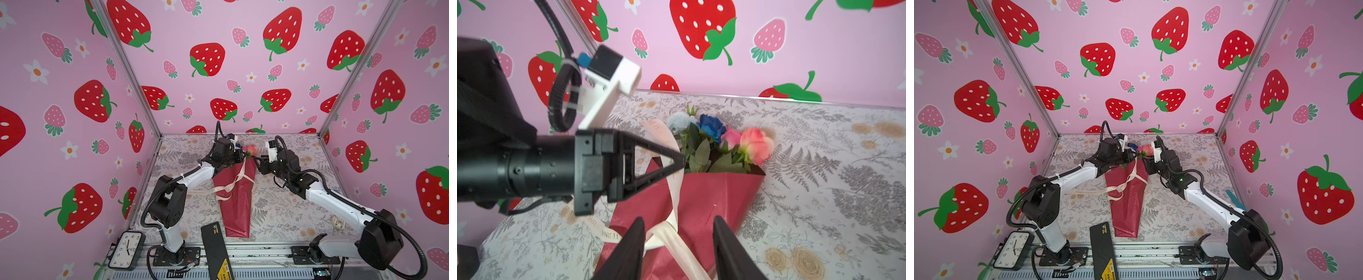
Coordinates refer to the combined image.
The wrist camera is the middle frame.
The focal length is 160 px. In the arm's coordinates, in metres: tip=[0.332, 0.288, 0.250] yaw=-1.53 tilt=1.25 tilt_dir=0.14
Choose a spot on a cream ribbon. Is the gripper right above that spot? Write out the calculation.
Cream ribbon: at (674, 194)
Spot straight below the gripper: (718, 270)
Gap right in the picture ≈ -0.027 m
Gap up in the picture ≈ 0.057 m
Picture right, in the arm's axes = (cos(yaw), sin(yaw)) = (cos(-1.53), sin(-1.53)) = (0.041, -0.999)
Picture up, in the arm's axes = (-sin(yaw), cos(yaw)) = (0.999, 0.041)
Move = gap right * picture right + gap up * picture up = -0.027 * (0.041, -0.999) + 0.057 * (0.999, 0.041) = (0.056, 0.029) m
New position = tip + move = (0.332, 0.288) + (0.056, 0.029) = (0.388, 0.317) m
Distance to move = sqrt(0.056^2 + 0.029^2) = 0.063 m
Lined up (within 0.02 m)? 0.063 >= 0.02, so no
